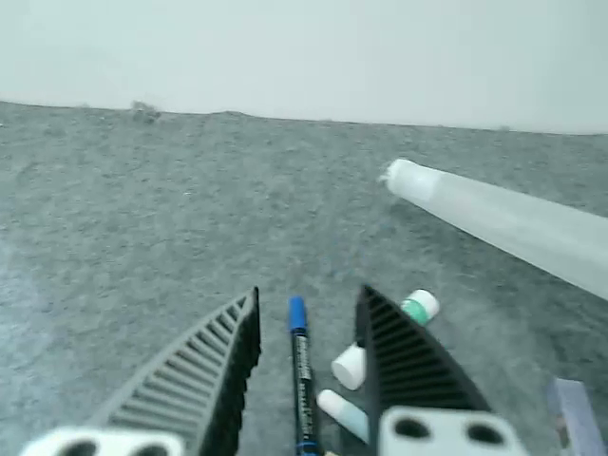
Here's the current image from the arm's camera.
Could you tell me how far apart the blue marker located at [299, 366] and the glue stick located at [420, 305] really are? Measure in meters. 0.077
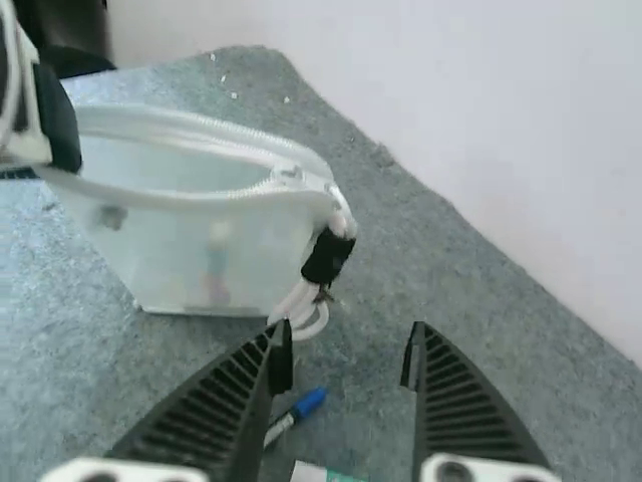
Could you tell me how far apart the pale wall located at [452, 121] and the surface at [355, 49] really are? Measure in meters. 0.150
